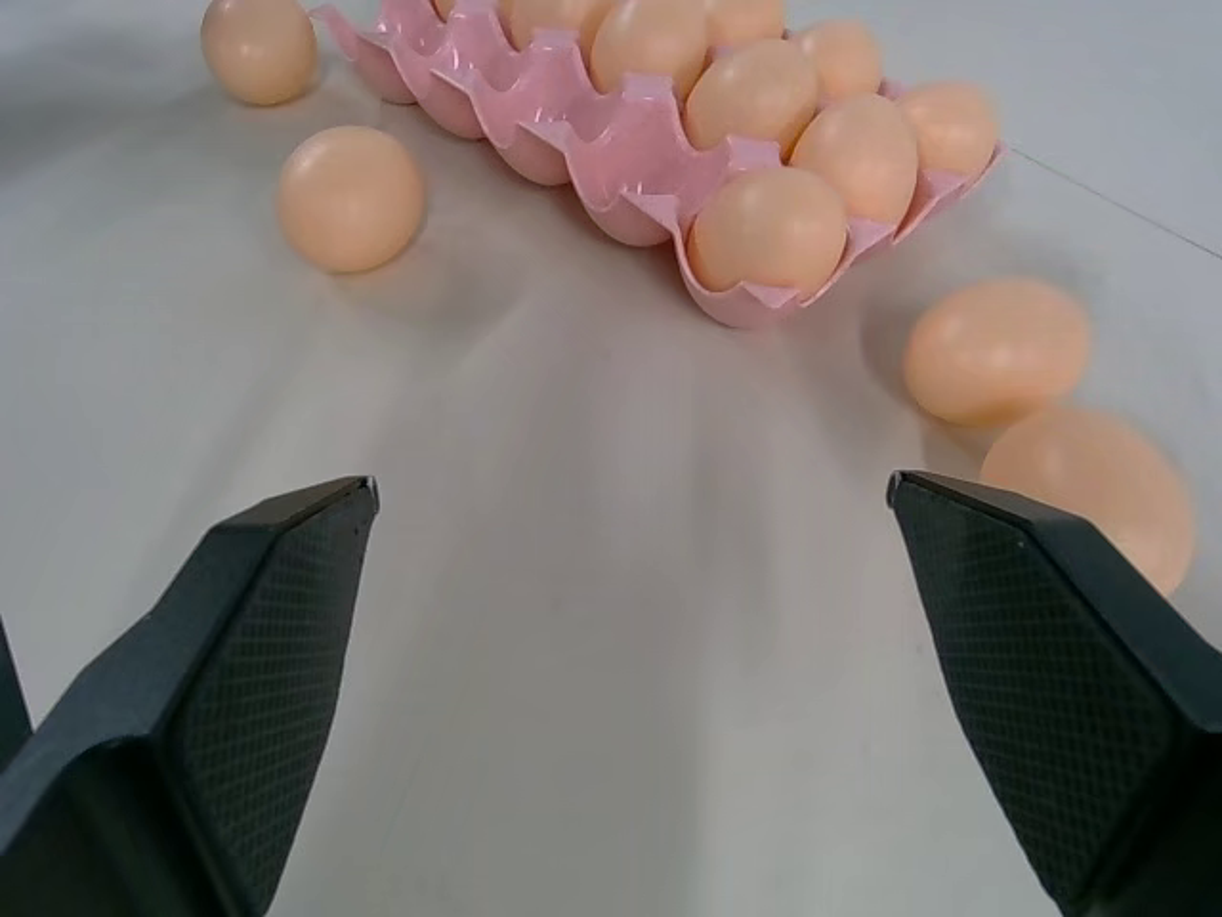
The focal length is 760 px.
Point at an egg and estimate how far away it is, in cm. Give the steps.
Pixel: (774, 224)
Edges: (692, 226), (847, 233)
Span in pixels = sqrt((847 - 692)**2 + (233 - 226)**2) = 155 px
True span ~ 4.6 cm
Distance = focal length * true span / span in pixels = 760 * 4.6 / 155 = 22.6 cm
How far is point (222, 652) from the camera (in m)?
0.061
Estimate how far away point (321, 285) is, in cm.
25.9
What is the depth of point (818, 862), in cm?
14.5
